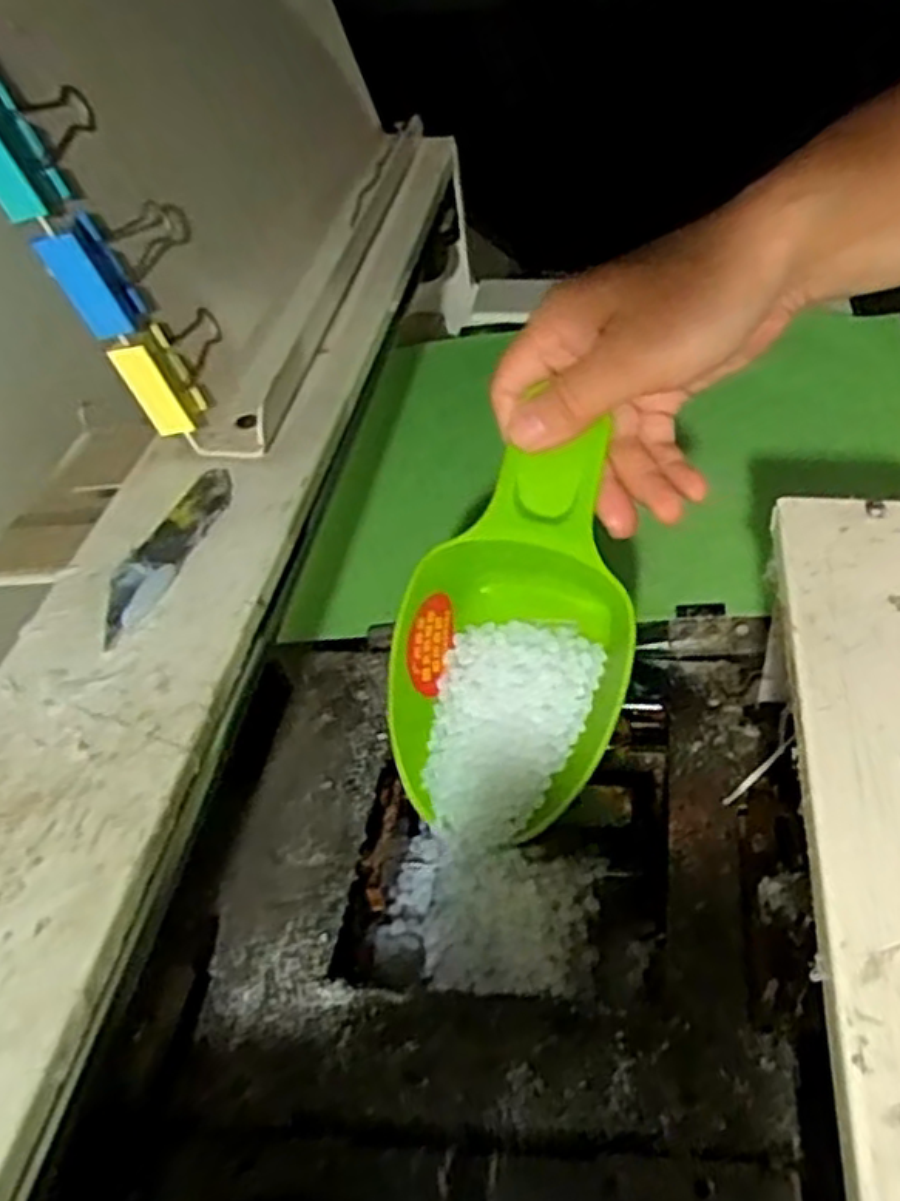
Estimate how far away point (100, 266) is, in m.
0.368
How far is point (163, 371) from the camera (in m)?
0.395
